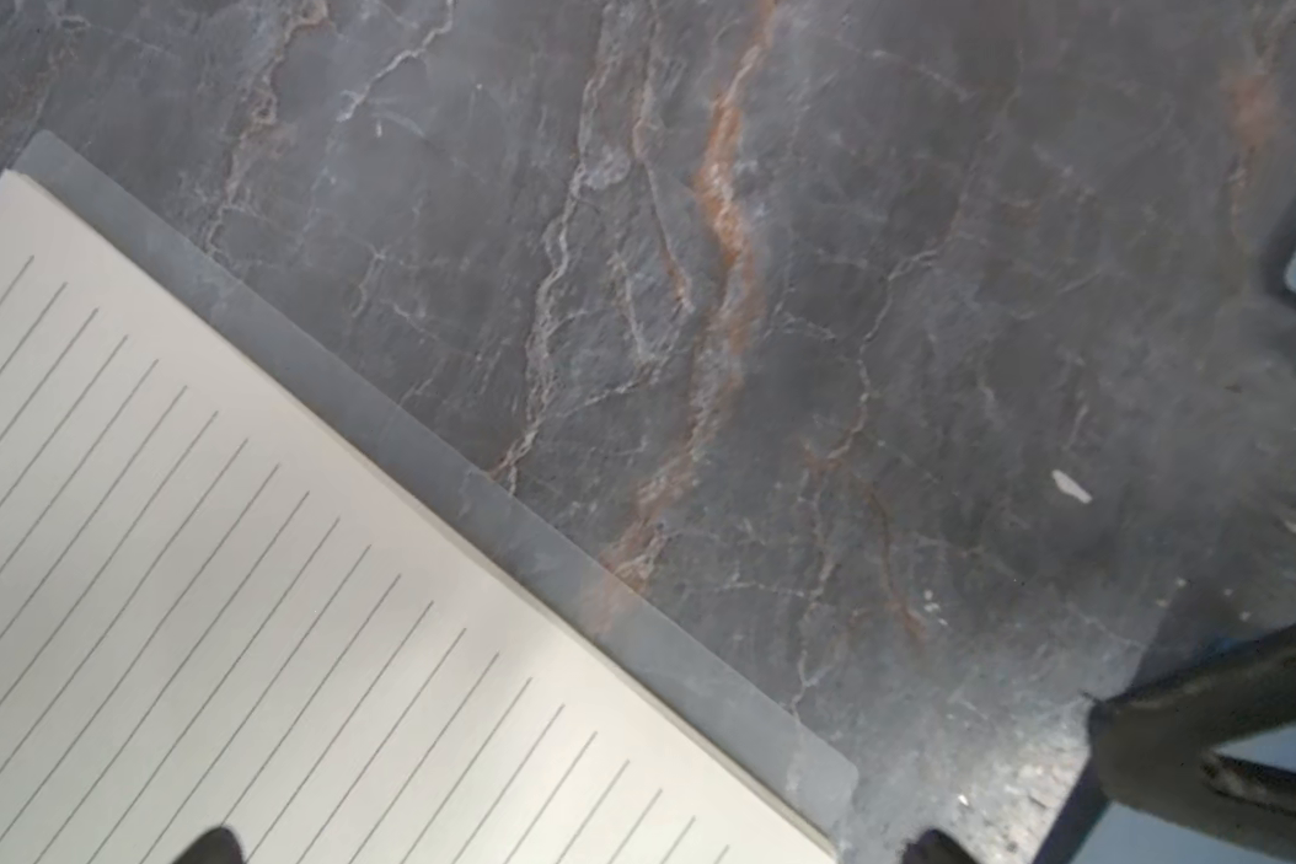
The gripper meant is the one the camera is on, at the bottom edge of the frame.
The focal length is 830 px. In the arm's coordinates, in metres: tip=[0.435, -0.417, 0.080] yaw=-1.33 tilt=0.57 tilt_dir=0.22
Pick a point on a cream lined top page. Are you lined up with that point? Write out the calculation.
Cream lined top page: pixel (81, 620)
Going straight down, the gripper lands at: (573, 699)
Error right in the image ~ -0.100 m
Error up in the image ~ 0.015 m
Image right, in the arm's axes = (cos(yaw), sin(yaw)) = (cos(-1.33), sin(-1.33)) = (0.238, -0.971)
Image up, in the arm's axes = (-sin(yaw), cos(yaw)) = (0.971, 0.238)
Move = error right * image right + error up * image up = -0.100 * (0.238, -0.971) + 0.015 * (0.971, 0.238) = (-0.009, 0.101) m
New position = tip + move = (0.435, -0.417) + (-0.009, 0.101) = (0.426, -0.316) m
Length of the move = sqrt((-0.009)**2 + 0.101**2) = 0.101 m
Lined up (within 0.02 m)? 0.101 >= 0.02, so no
